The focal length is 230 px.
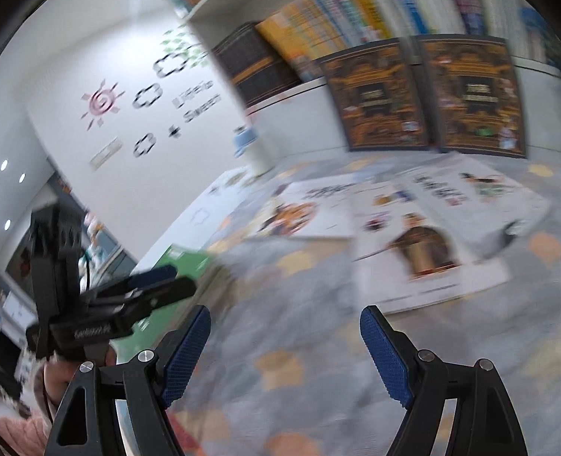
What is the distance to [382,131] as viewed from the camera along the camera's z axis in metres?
0.42

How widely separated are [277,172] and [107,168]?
1.31m

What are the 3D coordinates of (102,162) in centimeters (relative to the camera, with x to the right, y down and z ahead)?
(-118.1, -46.7, 115.2)

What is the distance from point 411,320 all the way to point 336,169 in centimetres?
35.2

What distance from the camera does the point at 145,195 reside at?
4.610ft

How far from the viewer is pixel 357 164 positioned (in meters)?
0.43

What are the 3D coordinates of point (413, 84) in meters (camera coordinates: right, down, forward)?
(0.241, -0.270, 0.308)

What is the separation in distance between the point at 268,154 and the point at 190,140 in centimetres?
128.5

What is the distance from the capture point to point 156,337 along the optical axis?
0.24 metres

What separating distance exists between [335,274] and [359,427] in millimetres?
165

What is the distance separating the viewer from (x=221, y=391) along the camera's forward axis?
0.627 ft

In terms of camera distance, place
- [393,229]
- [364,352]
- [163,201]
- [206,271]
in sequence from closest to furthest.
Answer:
1. [364,352]
2. [393,229]
3. [206,271]
4. [163,201]

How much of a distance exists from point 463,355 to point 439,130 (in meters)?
0.38

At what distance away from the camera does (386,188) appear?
322mm

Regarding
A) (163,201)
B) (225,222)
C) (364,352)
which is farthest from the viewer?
(163,201)

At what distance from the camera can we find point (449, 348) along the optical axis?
5.07 inches

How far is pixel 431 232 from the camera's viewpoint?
221mm

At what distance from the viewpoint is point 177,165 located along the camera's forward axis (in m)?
1.56

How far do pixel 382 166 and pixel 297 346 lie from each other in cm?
34.2

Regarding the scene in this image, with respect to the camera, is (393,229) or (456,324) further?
(393,229)

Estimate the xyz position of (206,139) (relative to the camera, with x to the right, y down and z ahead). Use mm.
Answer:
(-601, -737, 1725)

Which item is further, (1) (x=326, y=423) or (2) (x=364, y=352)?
(2) (x=364, y=352)

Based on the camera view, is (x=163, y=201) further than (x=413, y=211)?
Yes
